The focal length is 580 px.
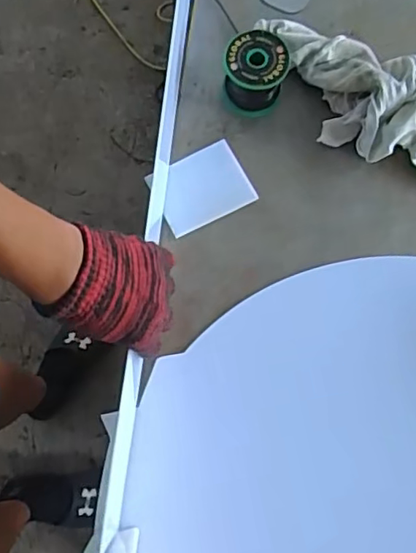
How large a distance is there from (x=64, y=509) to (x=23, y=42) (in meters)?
1.180

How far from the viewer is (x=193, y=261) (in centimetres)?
62.3

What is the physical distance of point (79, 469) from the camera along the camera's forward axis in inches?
50.61

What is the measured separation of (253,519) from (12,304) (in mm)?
861

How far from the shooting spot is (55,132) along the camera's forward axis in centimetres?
145.0

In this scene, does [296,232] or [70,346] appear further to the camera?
[70,346]

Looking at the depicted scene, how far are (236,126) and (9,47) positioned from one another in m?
1.141

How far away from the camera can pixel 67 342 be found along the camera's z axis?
128.8 centimetres

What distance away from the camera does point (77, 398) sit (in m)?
1.300

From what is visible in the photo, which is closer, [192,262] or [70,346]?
[192,262]

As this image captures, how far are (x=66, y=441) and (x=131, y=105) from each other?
32.82 inches

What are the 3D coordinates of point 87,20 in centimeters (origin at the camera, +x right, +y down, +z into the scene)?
(-32.9, -70.2, 152.9)

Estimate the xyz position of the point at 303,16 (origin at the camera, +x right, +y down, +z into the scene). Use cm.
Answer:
(11.6, -32.0, 69.1)

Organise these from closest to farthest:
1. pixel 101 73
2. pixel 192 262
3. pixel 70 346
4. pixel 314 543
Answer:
1. pixel 192 262
2. pixel 314 543
3. pixel 70 346
4. pixel 101 73

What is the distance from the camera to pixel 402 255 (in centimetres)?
62.3

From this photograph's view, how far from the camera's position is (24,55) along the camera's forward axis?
153.1cm

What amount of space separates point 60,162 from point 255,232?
3.051ft

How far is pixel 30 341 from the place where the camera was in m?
1.356

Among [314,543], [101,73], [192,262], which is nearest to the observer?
[192,262]

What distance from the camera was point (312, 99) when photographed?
65.8 centimetres

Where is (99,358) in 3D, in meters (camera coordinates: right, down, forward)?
(-0.242, 0.180, 1.287)

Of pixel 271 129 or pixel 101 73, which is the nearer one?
pixel 271 129

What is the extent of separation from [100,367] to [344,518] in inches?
28.21
